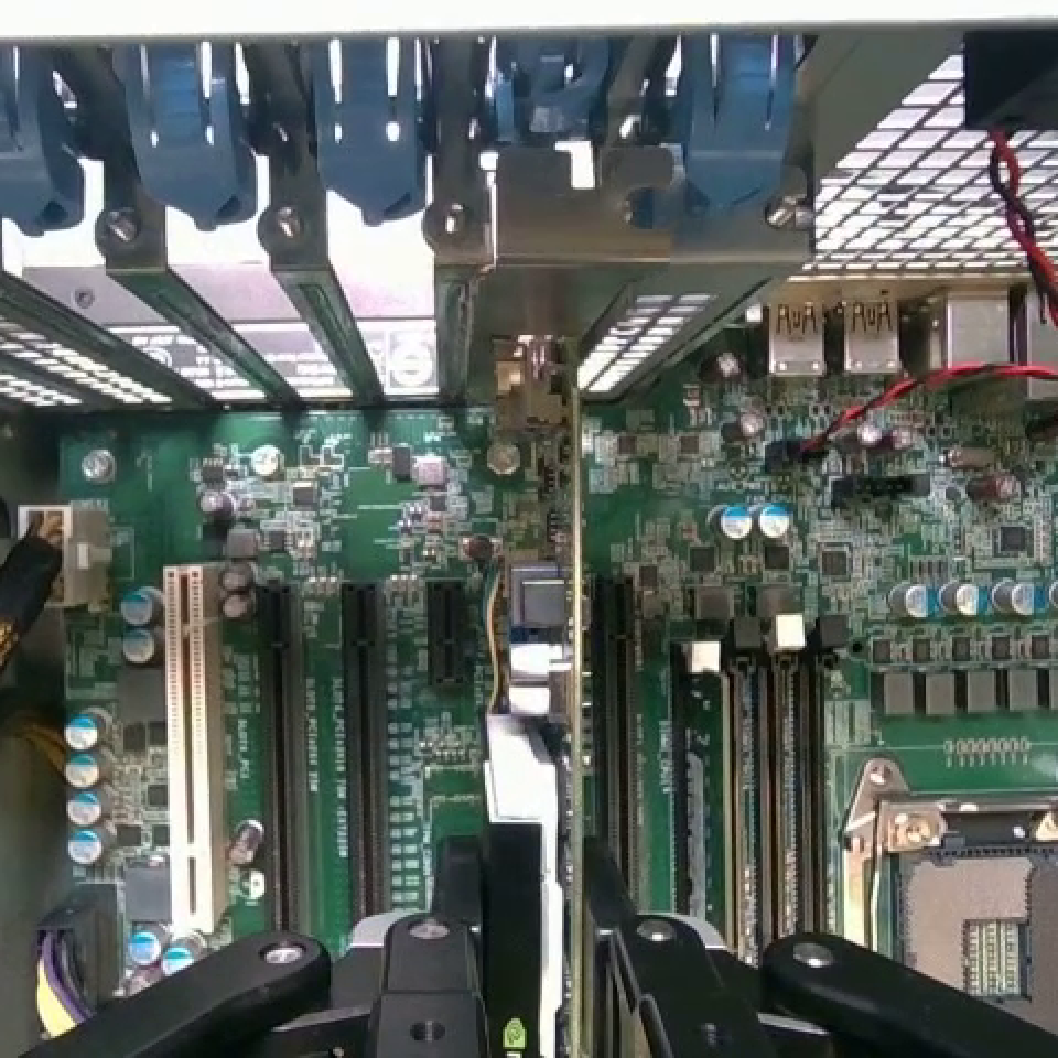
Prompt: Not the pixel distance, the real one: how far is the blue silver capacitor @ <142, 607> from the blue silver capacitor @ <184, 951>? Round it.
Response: 8 cm

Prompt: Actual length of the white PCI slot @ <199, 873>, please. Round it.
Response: 9 cm

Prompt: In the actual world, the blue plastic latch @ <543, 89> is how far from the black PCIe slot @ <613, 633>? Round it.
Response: 14 cm

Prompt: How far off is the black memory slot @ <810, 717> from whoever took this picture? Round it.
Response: 21 cm

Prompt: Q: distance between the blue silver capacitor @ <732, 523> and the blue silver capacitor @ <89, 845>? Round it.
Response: 17 cm

